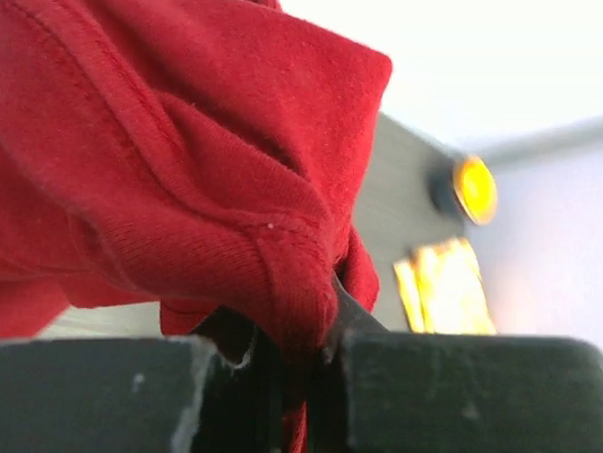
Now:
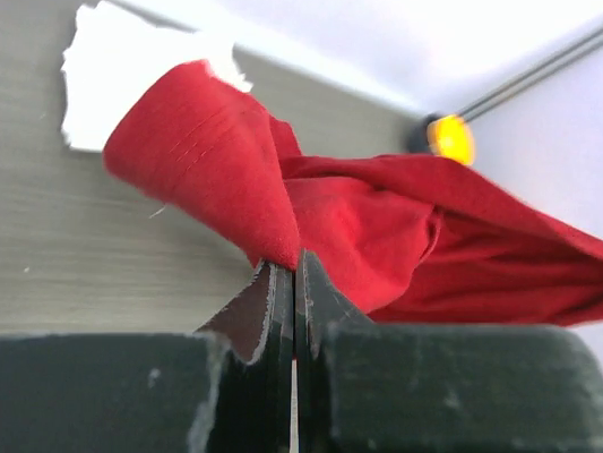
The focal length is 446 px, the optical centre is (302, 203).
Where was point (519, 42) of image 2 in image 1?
[565, 108]
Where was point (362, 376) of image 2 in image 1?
on the gripper
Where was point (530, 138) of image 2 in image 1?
[551, 202]
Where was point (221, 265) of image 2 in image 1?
hidden
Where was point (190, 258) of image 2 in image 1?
hidden
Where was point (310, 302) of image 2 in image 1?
on the gripper
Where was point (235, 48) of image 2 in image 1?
hidden
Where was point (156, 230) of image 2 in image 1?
hidden
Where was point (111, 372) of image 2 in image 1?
on the gripper
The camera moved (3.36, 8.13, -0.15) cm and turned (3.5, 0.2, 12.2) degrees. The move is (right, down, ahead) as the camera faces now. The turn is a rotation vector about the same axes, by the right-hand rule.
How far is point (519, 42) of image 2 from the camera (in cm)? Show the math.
In image 1: (565, 108)
Lens distortion: small
Corrected for the turn = (565, 108) rotated by (-3.5, -0.2, -12.2) degrees = (536, 84)
Parallax in y = 84 - 42 = 42 px
Pixels from centre = 84 - 203 = -119 px
Depth = (focal length * move down - pixels from centre * move ahead) / parallax = (446 * 8.13 - (-119) * (-0.15)) / 42 = (3625.98 - 17.85) / 42 = 3608.13 / 42 = 85.9 cm
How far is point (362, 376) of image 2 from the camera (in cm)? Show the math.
In image 1: it moves with the camera, so can't triangulate
Depth ≈ 3.2 cm
